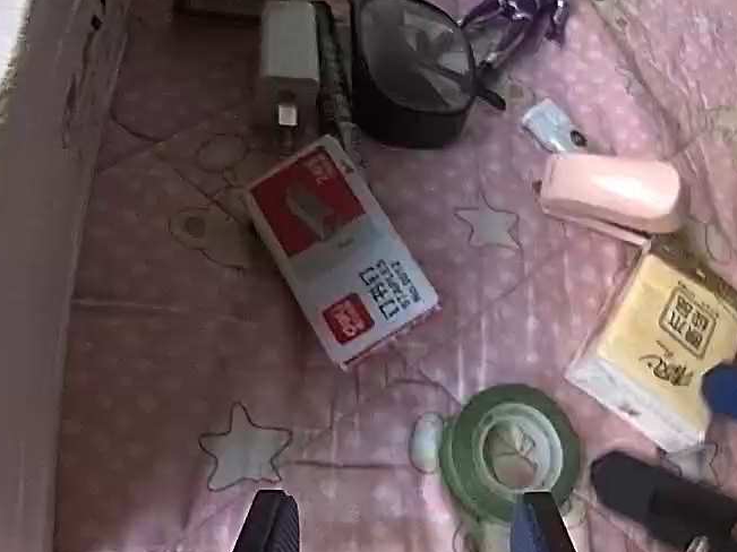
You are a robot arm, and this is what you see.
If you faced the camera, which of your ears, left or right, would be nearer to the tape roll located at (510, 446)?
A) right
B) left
B) left
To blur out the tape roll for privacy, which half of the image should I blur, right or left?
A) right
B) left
A) right
